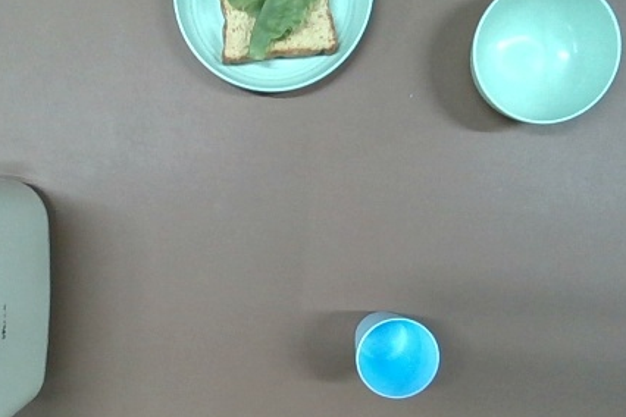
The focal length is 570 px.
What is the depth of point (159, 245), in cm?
61.9
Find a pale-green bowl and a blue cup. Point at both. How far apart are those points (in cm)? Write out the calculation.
Pale-green bowl: at (545, 41), depth: about 56.5 cm
Blue cup: at (396, 350), depth: about 59.1 cm
Offset across the image: about 34.4 cm
Depth offset = 59.1 - 56.5 = 2.6 cm
Distance = sqrt(offset across the image^2 + depth offset^2) = sqrt(34.4^2 + 2.6^2) = 34.5 cm
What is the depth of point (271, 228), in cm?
61.1
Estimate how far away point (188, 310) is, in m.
0.624
